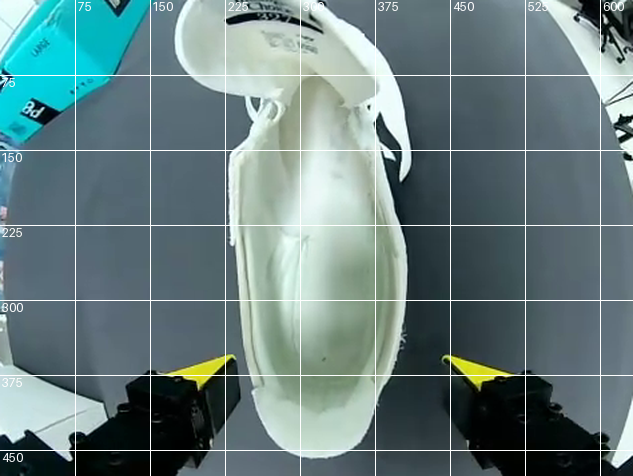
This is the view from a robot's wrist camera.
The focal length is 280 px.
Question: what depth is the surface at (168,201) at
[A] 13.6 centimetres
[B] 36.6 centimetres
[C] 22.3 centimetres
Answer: C

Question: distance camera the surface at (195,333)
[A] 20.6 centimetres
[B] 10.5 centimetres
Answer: A

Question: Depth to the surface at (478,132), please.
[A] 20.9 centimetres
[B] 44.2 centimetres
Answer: A

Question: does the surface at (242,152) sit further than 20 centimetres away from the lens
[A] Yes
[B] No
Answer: B

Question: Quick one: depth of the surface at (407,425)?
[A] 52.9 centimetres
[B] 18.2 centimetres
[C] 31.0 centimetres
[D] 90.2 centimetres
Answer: B

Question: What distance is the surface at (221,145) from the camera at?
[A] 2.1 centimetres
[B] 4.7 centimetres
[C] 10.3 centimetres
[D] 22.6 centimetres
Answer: D

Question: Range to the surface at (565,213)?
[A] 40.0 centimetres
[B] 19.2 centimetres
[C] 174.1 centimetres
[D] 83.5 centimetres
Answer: B

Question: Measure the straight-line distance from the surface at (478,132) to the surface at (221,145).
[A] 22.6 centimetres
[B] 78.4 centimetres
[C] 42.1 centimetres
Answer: A

